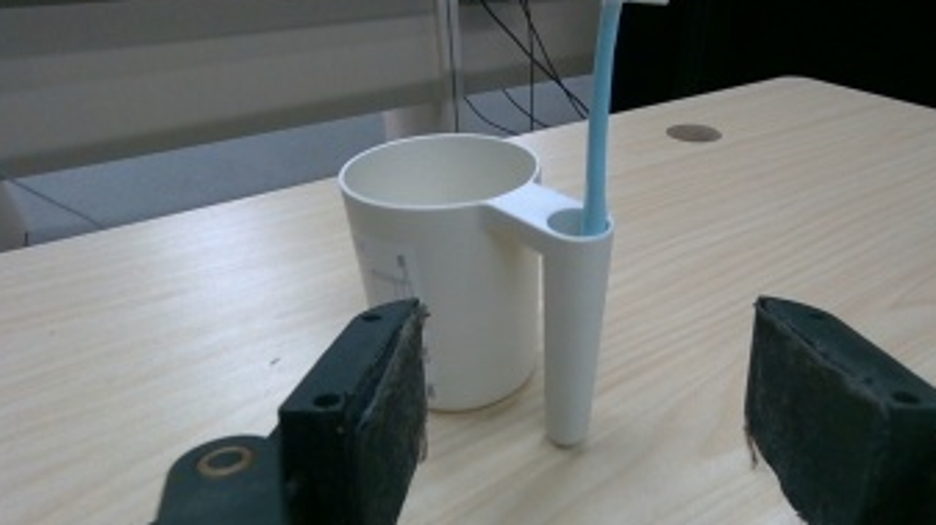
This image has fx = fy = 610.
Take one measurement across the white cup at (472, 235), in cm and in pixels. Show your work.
Actual size ≈ 11.6 cm
Edge pixels: (450, 408), (486, 136)
Apparent size = sqrt((486 - 450)^2 + (408 - 136)^2) = 274 px
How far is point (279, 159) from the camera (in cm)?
215.1
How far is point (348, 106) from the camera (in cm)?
158.3
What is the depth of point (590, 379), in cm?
22.0
